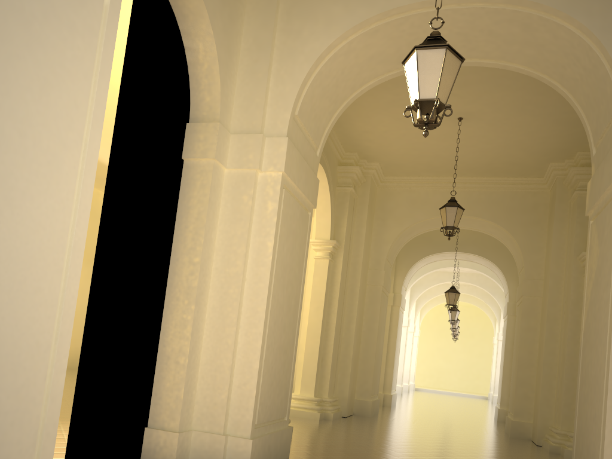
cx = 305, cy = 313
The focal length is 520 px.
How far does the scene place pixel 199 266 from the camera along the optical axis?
5975 mm

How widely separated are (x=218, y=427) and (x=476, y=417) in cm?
1398

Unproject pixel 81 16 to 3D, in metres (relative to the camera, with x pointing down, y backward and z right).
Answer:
(-1.69, -2.98, -1.28)

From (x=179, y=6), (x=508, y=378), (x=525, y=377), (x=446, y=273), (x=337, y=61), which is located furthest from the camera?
(x=446, y=273)

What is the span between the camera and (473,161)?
41.8 feet

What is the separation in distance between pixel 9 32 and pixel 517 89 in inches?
355

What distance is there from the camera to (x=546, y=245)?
521 inches

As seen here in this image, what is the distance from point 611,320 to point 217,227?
4.37 meters

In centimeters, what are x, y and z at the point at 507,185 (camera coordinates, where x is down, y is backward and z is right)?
(-332, -1362, 523)

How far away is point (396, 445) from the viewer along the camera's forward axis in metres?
9.55

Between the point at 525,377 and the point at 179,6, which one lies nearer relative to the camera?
the point at 179,6

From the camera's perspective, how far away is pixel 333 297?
1287 centimetres

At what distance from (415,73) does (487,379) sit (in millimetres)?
37007

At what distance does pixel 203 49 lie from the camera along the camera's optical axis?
595 centimetres

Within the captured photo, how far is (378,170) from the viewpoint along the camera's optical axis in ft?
45.4

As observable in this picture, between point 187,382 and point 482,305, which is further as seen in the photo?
point 482,305

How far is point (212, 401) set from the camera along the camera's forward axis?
239 inches

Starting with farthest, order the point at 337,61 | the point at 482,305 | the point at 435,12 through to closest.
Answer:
the point at 482,305 > the point at 337,61 > the point at 435,12

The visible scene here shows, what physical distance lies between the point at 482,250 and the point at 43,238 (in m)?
17.1

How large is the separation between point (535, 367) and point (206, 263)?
32.7 feet

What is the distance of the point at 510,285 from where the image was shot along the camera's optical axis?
17.7 m

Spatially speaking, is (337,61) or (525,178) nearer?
(337,61)

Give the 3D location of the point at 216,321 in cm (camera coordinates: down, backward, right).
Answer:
(10, -617, -106)
